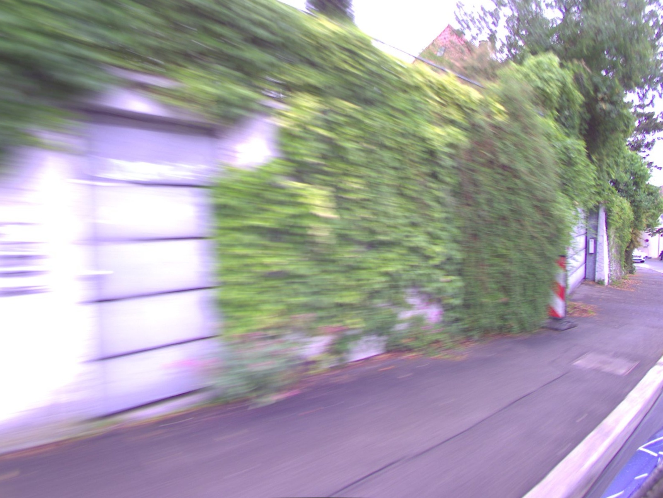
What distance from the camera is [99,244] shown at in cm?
299

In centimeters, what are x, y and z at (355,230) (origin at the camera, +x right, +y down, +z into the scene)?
(26, -19, 445)

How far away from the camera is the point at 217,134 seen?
3.68 m

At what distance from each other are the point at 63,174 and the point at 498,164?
529 centimetres

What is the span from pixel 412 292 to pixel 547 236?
8.64ft

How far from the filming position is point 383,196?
15.2ft

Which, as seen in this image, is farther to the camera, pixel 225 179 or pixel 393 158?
pixel 393 158

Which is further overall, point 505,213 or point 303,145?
point 505,213

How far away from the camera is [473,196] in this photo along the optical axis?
571 cm

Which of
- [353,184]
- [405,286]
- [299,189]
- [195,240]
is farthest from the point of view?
[405,286]

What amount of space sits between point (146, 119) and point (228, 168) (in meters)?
0.75

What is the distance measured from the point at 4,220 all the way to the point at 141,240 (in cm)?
87

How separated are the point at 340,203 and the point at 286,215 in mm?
753

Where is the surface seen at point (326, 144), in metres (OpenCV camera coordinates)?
(-0.05, -1.00, 4.10)

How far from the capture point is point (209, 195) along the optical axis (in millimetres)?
3520

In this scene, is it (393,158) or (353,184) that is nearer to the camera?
(353,184)

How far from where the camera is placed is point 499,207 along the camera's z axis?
230 inches

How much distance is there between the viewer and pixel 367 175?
4.44 meters

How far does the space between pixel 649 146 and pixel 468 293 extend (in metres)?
23.1

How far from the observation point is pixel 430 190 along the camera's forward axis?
17.4ft

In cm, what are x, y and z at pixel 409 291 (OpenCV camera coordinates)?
(99, 52, 526)

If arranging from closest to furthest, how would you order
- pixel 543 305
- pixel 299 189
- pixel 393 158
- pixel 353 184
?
pixel 299 189 → pixel 353 184 → pixel 393 158 → pixel 543 305

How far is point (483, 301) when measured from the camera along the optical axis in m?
5.78
